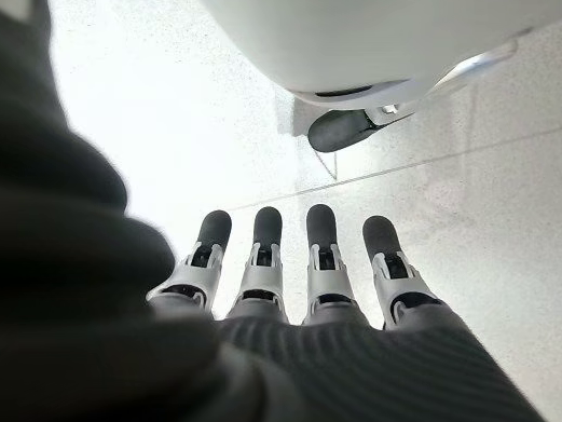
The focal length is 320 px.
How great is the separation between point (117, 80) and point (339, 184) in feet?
1.37

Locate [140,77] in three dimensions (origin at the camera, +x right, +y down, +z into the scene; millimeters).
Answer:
(-237, -226, 539)

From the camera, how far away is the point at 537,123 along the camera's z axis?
473mm

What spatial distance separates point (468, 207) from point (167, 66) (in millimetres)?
532

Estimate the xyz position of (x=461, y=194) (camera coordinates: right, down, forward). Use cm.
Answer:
(27.7, -2.4, 50.7)

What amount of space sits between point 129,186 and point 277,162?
0.28 metres

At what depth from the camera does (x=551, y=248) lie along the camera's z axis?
1.659 ft

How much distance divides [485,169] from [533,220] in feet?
0.36

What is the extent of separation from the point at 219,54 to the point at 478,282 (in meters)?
0.56

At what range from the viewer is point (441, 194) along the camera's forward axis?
511mm

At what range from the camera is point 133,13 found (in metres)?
0.52

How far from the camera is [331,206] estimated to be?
0.54 m

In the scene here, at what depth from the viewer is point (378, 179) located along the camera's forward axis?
0.52 metres

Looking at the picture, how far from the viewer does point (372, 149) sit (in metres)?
0.51

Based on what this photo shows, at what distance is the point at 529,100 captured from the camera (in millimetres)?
468

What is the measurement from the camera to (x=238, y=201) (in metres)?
0.56

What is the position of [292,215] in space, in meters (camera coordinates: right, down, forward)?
(0.020, 0.008, 0.555)

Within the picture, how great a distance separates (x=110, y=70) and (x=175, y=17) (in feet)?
0.47
